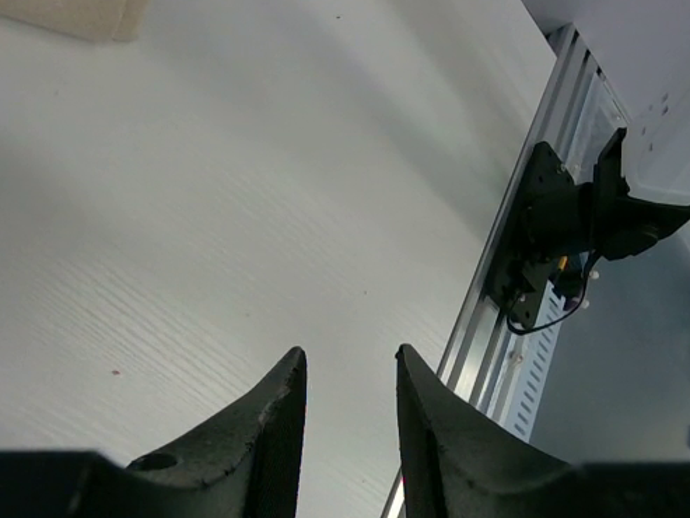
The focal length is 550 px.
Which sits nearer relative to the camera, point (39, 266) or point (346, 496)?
point (39, 266)

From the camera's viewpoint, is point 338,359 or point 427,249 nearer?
point 338,359

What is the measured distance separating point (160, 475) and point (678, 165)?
1.317ft

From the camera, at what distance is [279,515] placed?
94mm

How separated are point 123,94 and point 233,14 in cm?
10.2

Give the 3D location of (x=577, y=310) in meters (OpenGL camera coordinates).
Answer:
(0.250, -0.055, -0.583)

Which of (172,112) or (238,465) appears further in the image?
(172,112)

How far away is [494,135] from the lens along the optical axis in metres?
0.54

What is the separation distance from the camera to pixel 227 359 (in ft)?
1.05

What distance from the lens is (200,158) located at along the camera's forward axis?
1.092 feet

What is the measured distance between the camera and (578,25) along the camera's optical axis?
0.69m

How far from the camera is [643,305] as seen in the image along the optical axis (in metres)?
0.69

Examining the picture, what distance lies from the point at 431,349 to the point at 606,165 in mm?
203

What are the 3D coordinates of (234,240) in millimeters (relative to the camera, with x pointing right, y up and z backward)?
(-68, 11, -338)

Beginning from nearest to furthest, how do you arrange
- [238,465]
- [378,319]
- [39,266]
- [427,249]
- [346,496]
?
[238,465] → [39,266] → [346,496] → [378,319] → [427,249]

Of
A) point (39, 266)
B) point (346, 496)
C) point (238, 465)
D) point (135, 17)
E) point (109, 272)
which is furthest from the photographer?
point (346, 496)

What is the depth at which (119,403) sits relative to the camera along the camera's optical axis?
0.28m

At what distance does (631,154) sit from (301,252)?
0.25m

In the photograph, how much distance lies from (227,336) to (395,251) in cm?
15.8

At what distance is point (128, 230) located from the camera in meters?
0.30

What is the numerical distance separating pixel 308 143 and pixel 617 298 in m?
0.46

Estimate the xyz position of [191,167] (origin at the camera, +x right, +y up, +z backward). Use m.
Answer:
(-0.091, 0.054, -0.328)

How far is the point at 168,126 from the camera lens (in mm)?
324
